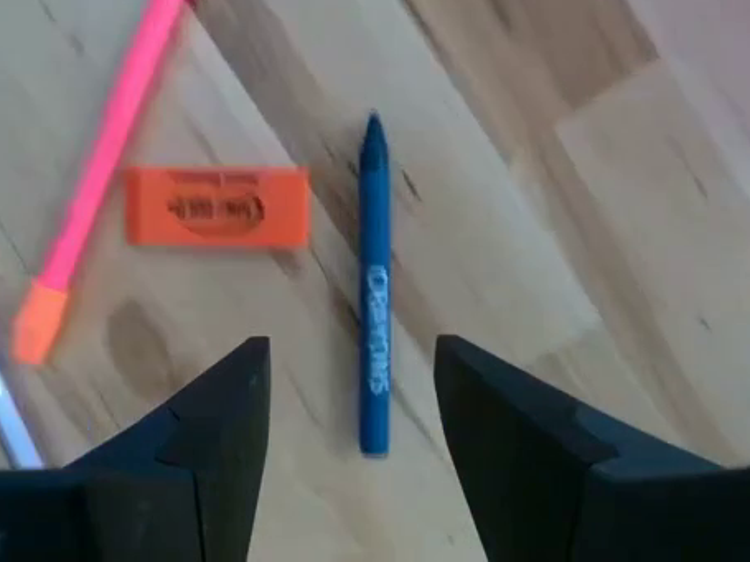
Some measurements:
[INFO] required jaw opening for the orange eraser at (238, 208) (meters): 0.02
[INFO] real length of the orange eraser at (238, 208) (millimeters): 50
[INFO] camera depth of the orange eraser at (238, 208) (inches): 6
